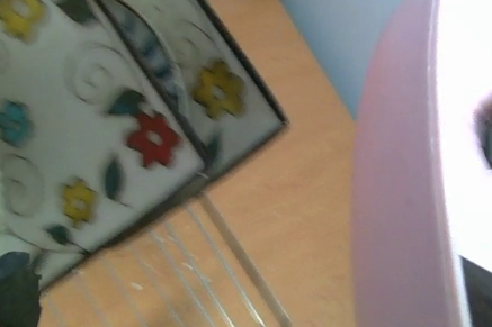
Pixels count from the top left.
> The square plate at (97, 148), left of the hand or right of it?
left
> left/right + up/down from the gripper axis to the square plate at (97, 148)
left 9.2 cm; down 7.3 cm
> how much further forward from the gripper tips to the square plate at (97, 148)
~19.6 cm
